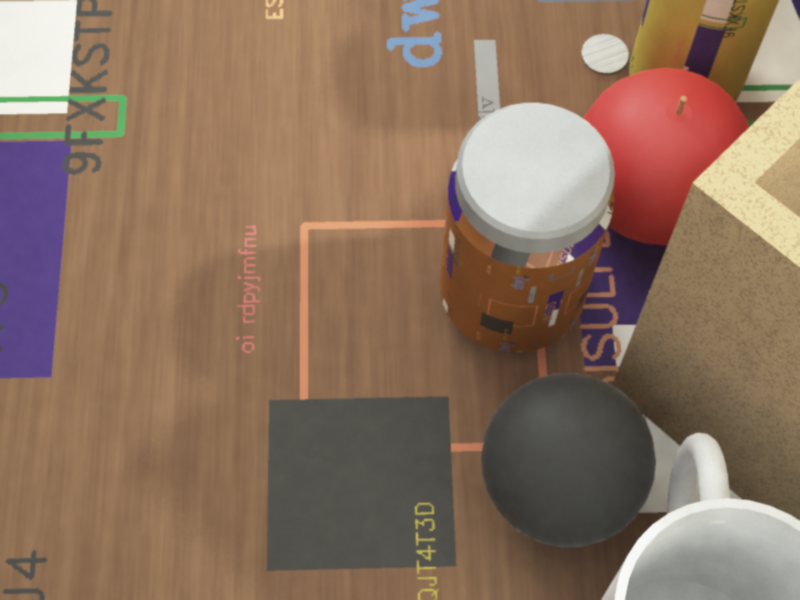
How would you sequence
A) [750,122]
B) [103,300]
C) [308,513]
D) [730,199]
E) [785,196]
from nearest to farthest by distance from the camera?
[730,199], [785,196], [308,513], [103,300], [750,122]

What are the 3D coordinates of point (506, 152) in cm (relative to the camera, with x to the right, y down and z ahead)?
(3.9, -5.4, 51.5)

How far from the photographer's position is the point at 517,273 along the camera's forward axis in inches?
20.57

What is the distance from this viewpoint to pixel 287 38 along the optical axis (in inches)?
26.10

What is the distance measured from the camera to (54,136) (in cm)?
63.8

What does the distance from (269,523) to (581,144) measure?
19.4cm

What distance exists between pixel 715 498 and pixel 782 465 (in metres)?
0.056

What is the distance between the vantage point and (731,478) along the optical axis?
562 mm

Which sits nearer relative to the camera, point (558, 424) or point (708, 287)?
point (708, 287)

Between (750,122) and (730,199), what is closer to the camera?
(730,199)

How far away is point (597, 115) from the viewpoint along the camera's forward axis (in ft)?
1.908

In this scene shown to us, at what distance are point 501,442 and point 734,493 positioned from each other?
0.112 metres

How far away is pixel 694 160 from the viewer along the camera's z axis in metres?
0.562

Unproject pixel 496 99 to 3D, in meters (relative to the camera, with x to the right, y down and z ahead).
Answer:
(0.045, -0.093, 0.650)

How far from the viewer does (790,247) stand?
425 mm

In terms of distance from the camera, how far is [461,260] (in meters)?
0.540

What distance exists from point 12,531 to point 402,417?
163 mm
